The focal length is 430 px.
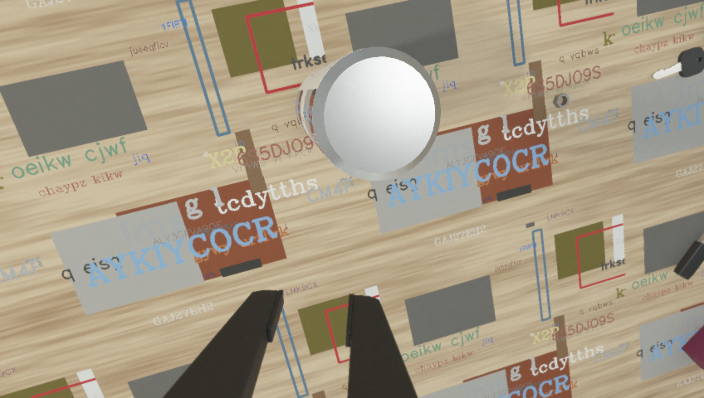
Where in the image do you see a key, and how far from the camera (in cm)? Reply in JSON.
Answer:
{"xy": [684, 64], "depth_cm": 33.3}

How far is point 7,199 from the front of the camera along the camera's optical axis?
0.273m

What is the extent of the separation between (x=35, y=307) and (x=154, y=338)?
0.264 feet

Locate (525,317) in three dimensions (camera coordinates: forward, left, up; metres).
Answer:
(0.367, -0.150, -0.102)

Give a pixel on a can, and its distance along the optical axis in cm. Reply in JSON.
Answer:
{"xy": [371, 112], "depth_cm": 16.7}

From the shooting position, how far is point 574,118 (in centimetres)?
33.1

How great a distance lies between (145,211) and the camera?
0.290m

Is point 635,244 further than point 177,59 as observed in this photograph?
Yes

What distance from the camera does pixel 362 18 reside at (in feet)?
0.936

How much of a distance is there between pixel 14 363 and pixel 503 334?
1.224 ft

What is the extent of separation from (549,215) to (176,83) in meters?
0.297

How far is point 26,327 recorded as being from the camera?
0.965ft

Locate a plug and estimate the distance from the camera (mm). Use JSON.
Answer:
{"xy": [691, 259], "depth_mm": 375}

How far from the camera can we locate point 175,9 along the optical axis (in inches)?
10.40

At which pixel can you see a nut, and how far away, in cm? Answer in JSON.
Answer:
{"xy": [564, 102], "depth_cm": 32.4}

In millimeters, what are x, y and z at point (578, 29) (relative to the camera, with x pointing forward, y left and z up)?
(314, -166, 125)

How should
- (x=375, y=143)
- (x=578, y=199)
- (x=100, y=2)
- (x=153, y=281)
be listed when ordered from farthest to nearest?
(x=578, y=199), (x=153, y=281), (x=100, y=2), (x=375, y=143)

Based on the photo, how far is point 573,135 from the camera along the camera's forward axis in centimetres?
33.4

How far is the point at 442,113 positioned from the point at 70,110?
246 millimetres

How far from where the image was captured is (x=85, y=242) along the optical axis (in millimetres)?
288

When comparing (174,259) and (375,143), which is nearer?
(375,143)
